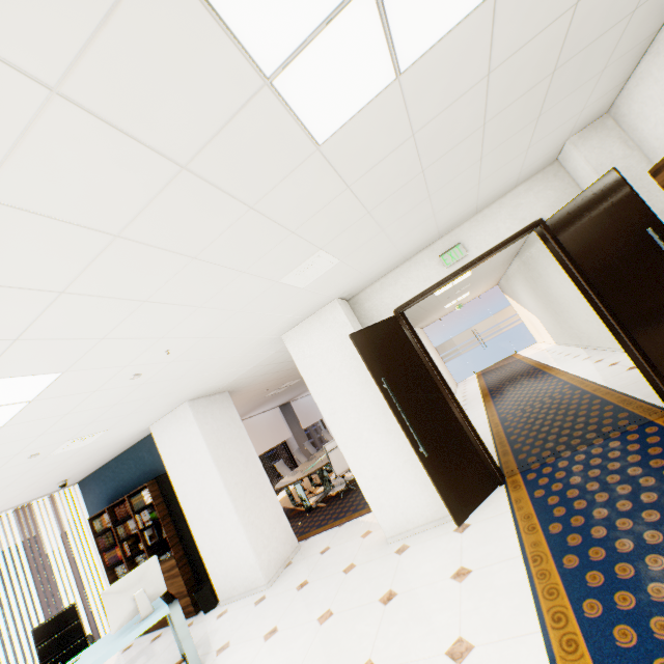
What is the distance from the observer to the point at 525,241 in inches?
313

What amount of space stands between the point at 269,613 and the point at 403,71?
5.41 meters

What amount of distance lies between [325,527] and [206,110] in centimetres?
641

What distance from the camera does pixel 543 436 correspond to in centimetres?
471

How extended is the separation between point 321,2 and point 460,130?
1.50m

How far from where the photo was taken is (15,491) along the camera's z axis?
5062 mm

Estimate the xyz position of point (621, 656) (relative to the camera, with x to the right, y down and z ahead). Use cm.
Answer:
(146, 163, 167)

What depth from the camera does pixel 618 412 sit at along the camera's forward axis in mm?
4180

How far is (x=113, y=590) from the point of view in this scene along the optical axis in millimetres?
3684

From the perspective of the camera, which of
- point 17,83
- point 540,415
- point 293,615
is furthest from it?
point 540,415

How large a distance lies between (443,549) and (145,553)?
515 centimetres

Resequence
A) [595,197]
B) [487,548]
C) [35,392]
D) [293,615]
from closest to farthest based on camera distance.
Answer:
[35,392] < [487,548] < [595,197] < [293,615]

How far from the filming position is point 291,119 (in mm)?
1531

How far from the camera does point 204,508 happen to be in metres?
5.22

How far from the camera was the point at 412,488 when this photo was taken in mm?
4035

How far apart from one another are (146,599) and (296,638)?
188cm

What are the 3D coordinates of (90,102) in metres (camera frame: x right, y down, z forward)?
(-0.79, -0.75, 1.08)

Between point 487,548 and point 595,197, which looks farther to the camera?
point 595,197

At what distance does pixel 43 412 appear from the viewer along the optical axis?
9.95ft

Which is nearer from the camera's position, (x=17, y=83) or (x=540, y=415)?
(x=17, y=83)

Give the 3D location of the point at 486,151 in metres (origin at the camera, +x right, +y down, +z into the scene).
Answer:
(1.30, -1.51, 2.79)

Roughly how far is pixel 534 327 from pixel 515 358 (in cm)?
141
